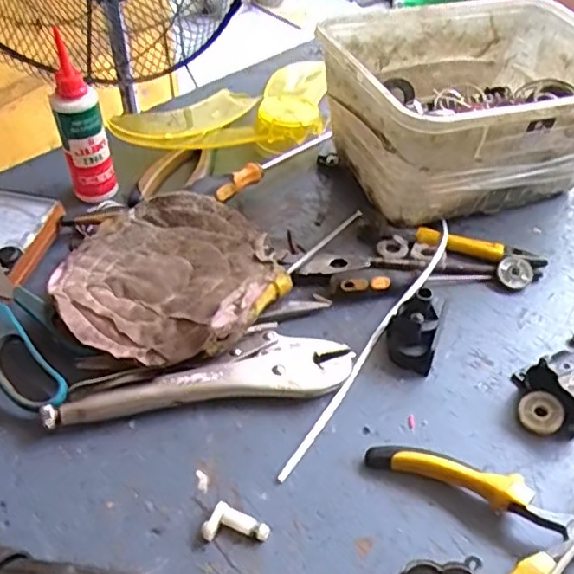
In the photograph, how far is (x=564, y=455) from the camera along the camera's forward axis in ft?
1.434

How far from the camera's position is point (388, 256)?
564 mm

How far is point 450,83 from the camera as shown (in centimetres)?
67.4

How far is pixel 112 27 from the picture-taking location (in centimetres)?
83.1

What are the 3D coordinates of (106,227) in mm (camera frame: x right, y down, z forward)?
(-159, -53, 555)

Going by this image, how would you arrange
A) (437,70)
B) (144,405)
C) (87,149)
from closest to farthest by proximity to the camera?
(144,405) < (87,149) < (437,70)

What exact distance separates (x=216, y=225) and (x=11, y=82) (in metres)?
0.861

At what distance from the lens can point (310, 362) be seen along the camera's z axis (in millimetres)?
474

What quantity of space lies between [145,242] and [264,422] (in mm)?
197

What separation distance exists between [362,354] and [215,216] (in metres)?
0.184

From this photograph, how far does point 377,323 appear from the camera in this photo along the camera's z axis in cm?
51.4

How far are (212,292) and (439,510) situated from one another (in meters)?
0.222

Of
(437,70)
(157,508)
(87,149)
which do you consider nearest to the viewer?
(157,508)

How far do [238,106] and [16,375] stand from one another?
0.406 meters

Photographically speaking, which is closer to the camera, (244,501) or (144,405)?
(244,501)

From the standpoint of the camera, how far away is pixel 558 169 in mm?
586

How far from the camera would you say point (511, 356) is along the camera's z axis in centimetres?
49.5

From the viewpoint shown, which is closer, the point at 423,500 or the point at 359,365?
the point at 423,500

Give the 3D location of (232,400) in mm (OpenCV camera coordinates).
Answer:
(-40, 83, 458)

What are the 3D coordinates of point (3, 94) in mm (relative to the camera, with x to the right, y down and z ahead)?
(-545, -370, 1212)

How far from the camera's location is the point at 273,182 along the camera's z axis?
0.654 metres

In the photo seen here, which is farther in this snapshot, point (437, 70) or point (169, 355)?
point (437, 70)

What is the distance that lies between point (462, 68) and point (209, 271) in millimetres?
370
